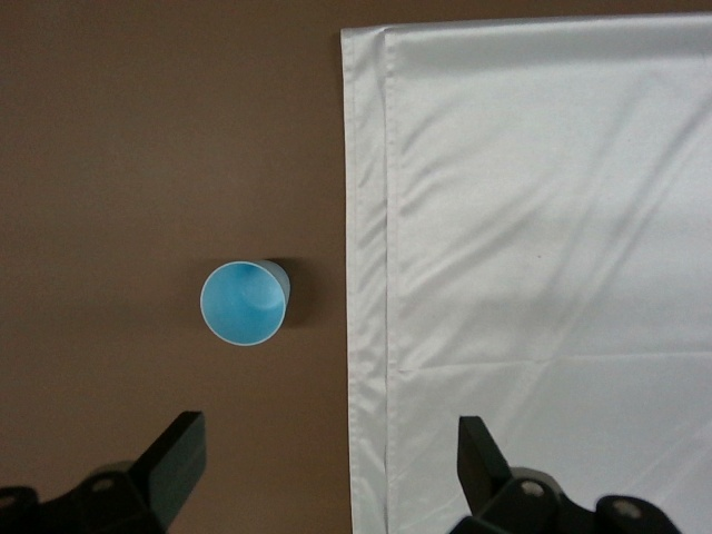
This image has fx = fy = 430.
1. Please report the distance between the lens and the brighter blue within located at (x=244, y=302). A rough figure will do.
46 cm
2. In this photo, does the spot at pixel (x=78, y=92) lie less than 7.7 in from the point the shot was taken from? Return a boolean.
False
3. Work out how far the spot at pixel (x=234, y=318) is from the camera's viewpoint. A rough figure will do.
43 cm
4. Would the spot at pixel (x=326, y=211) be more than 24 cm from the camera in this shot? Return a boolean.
True
